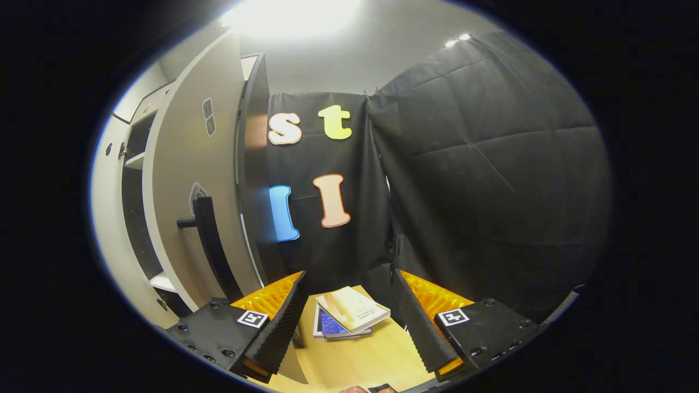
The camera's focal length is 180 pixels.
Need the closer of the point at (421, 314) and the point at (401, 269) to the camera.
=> point at (421, 314)
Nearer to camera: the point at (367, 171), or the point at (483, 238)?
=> point at (483, 238)
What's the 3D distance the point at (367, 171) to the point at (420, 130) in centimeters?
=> 43.6
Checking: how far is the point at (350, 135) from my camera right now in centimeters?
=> 98.2
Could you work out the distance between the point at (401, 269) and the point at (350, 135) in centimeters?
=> 94.6
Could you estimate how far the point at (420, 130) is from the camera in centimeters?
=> 63.7
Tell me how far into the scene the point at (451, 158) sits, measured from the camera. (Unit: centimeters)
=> 52.6
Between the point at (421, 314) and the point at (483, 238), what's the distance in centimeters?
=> 57.3
